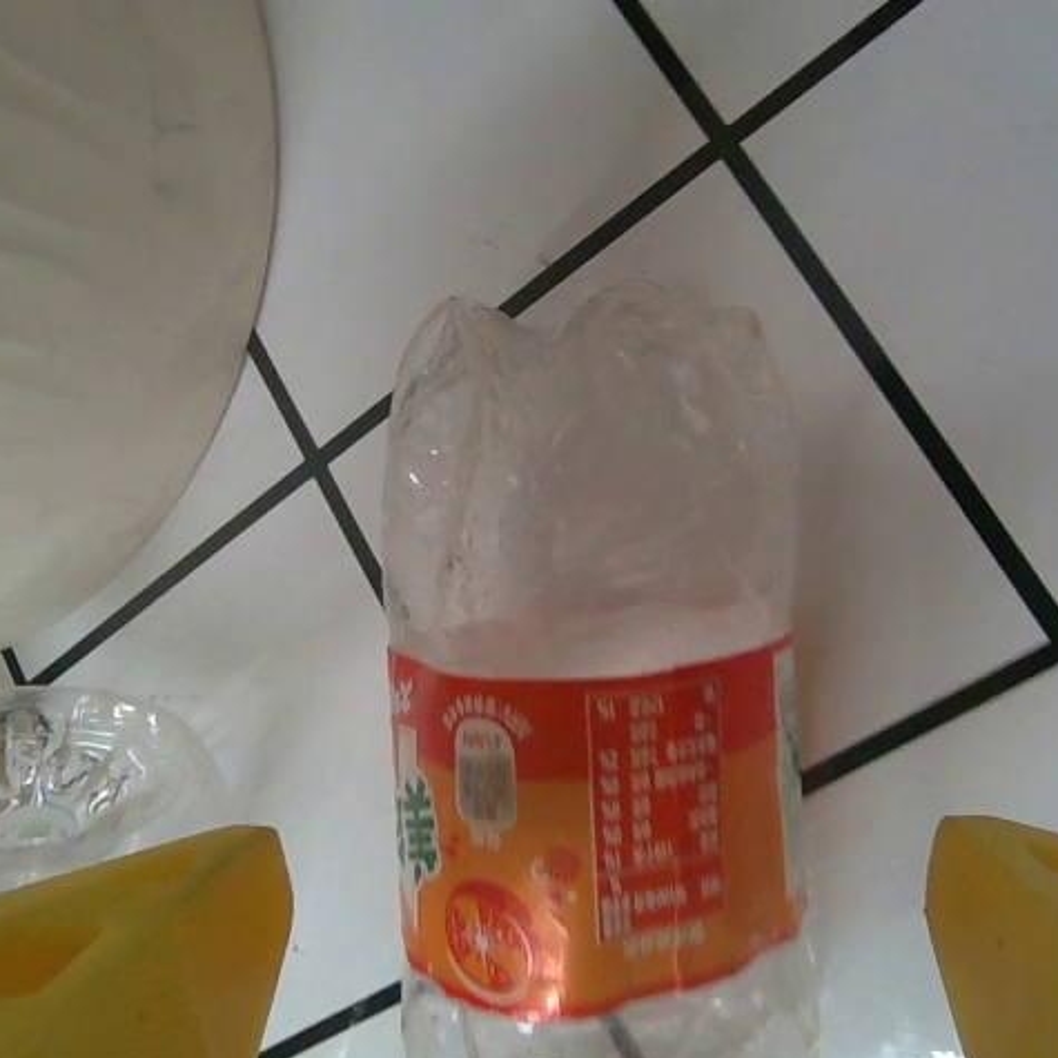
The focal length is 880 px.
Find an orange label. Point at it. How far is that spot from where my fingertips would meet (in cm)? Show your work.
Where the fingertips would meet: at (607, 868), depth ≈ 9.3 cm
Orange label: at (589, 760), depth ≈ 10.1 cm
Ahead = object depth - fingertip depth = 10.1 - 9.3 = 0.8 cm
Right of the fingertips ≈ -0.2 cm
Down from the fingertips ≈ -1.0 cm
Total distance = sqrt(ahead^2 + right^2 + down^2) = sqrt(0.8^2 + (-0.2)^2 + (-1.0)^2) = 1.3 cm
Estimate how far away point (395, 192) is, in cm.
17.4
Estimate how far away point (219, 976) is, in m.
0.078
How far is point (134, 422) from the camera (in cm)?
16.7
